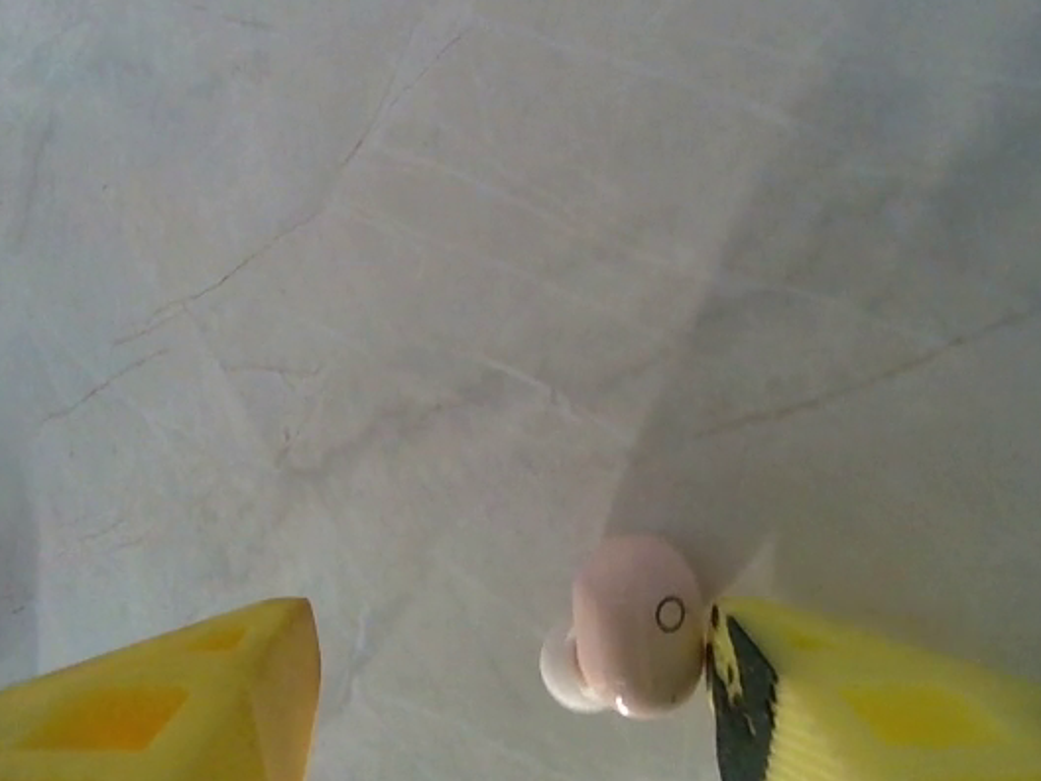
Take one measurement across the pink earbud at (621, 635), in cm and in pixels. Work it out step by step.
Real span ≈ 2.1 cm
Opposite edges: (618, 710), (626, 537)
Span in the image = √((626 - 618)² + (710 - 537)²) = 173 px
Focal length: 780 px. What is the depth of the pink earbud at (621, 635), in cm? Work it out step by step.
Distance = focal length × real span / span in the image = 780 × 2.1 / 173 = 9.5 cm
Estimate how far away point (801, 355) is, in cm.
8.9
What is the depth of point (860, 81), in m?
0.083
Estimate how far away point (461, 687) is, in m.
0.124
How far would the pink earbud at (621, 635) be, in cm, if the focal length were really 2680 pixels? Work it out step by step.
Distance = focal length × real span / span in the image = 2680 × 2.1 / 173 = 32.5 cm
